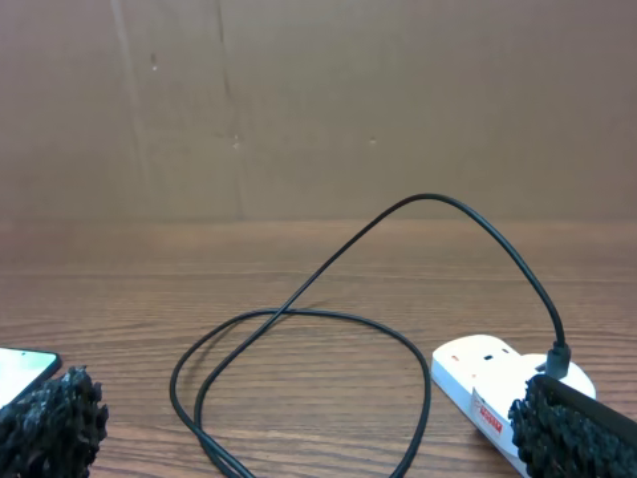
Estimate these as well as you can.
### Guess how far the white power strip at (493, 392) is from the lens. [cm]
26.3 cm

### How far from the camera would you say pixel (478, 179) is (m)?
0.598 m

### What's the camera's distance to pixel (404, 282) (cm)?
47.2 cm

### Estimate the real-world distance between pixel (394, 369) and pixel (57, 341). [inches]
12.4 in

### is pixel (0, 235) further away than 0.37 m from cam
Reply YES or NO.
YES

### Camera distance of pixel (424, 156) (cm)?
59.0 cm

